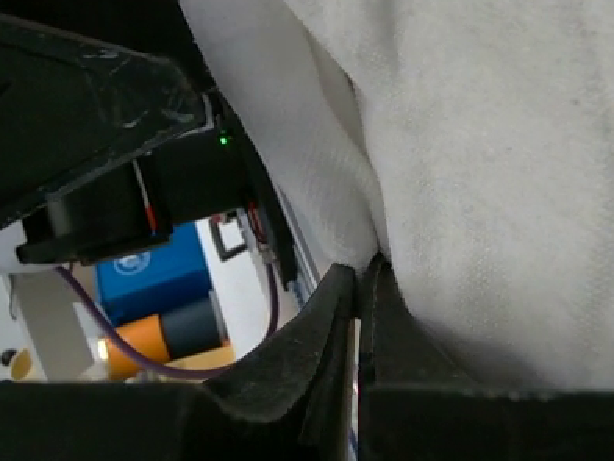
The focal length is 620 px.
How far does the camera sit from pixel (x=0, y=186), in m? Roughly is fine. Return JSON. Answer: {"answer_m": 0.13}
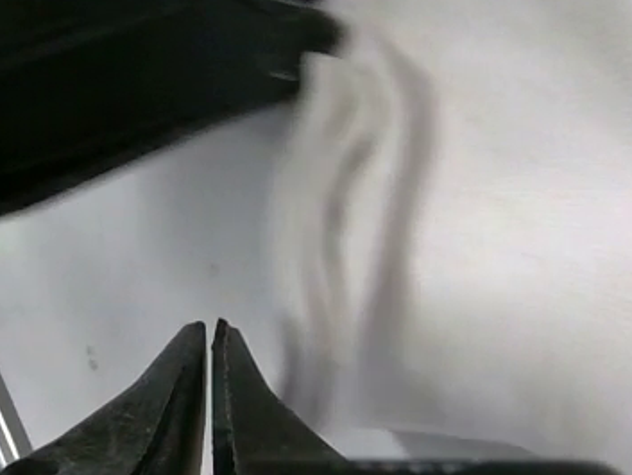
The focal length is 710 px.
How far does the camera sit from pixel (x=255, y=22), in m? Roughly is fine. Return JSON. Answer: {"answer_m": 0.13}
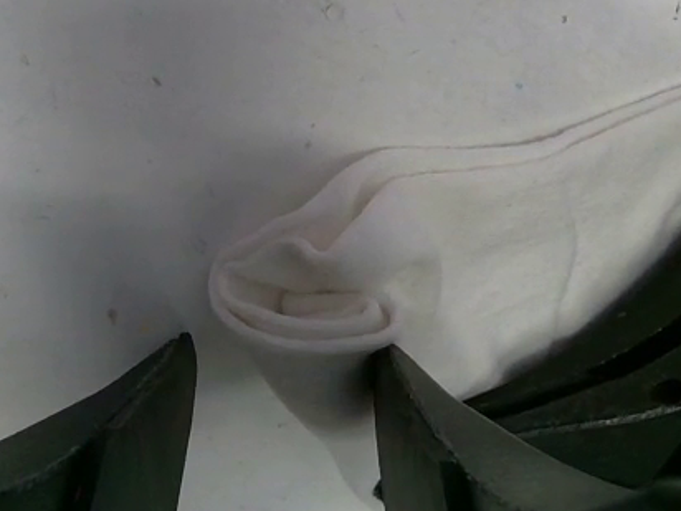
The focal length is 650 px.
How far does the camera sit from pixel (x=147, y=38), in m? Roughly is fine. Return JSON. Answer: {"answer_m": 0.11}
